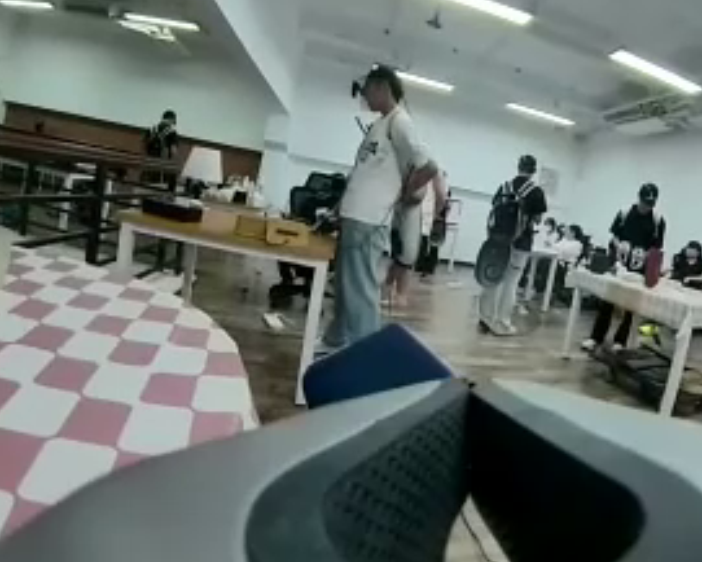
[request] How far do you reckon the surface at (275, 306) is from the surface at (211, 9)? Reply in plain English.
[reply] Estimated: 2.34 meters.
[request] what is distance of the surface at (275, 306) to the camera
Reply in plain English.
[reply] Maybe 3.35 meters.
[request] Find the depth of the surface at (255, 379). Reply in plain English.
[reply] It's 2.12 meters away.
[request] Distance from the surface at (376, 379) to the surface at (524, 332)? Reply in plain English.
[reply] approx 3.31 meters
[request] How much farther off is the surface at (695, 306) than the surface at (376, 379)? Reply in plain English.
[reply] 0.96 meters more distance.
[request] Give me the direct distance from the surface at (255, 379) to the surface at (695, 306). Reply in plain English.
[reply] I'd say 2.40 meters.
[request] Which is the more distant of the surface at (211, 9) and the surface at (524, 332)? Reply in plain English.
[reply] The surface at (524, 332) lies farther out.
